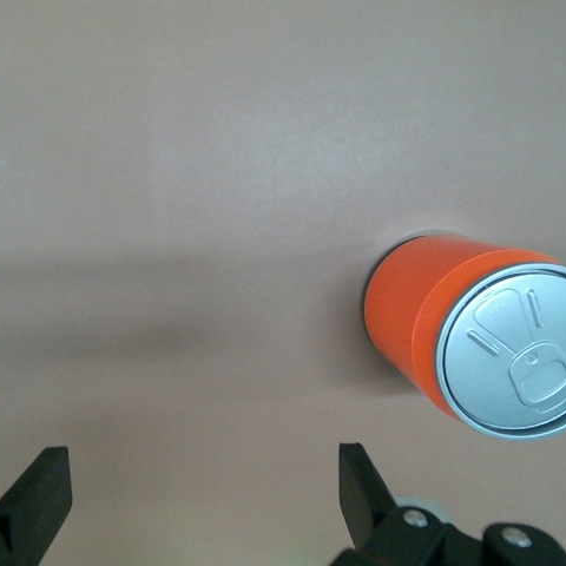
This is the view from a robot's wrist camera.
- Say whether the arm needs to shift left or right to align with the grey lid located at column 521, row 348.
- right
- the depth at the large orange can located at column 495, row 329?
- 15.6 inches
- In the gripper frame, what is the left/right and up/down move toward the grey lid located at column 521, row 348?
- right: 10.5 inches / down: 0.9 inches
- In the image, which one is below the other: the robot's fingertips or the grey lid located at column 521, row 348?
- the robot's fingertips
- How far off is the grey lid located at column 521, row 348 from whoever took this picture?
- 15.7 inches
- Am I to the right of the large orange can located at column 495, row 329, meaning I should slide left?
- no
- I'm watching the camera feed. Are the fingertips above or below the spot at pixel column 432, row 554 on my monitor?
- above
